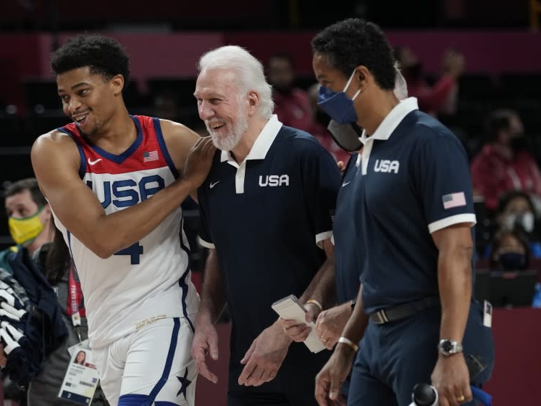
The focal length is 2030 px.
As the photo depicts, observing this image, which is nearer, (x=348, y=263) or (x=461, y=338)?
(x=461, y=338)

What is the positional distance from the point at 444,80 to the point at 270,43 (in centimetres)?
473

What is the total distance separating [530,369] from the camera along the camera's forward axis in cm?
1110

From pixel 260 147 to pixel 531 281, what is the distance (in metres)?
4.84

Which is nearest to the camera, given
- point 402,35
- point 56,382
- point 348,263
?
point 348,263

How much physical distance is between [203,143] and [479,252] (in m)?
9.06

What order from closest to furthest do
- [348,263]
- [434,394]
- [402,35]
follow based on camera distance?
[434,394] → [348,263] → [402,35]

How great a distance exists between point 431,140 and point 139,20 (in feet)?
84.0

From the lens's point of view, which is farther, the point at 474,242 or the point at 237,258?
the point at 237,258

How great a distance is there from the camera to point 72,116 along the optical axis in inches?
309

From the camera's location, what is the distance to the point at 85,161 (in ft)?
25.8

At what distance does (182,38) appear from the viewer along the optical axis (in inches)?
1091

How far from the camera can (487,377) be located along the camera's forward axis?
243 inches

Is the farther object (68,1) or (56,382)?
(68,1)

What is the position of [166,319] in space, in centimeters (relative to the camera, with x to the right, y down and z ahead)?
(-40, 44, 778)

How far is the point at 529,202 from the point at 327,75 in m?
11.7

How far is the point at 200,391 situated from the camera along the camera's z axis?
1071cm

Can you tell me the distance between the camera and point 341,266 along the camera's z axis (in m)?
7.37

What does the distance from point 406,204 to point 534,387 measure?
17.0 ft

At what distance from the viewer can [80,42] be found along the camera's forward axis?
26.2 ft

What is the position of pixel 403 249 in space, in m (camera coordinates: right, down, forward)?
(0.40, 0.14, 6.17)

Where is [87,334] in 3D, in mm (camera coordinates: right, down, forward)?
(-914, 656, 10146)

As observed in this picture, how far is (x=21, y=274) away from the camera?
1002 cm
